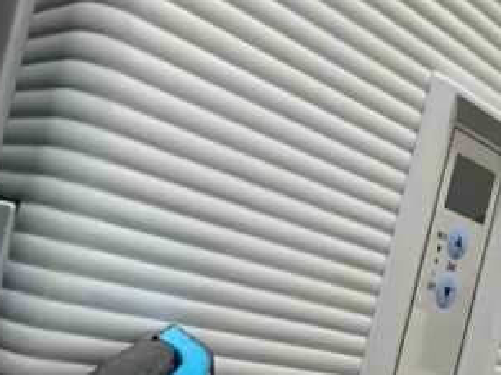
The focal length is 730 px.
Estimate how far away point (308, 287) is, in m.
0.228
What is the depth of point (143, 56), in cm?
18.5
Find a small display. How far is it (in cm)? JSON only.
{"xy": [470, 184], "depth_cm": 27.5}
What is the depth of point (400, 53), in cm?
23.8
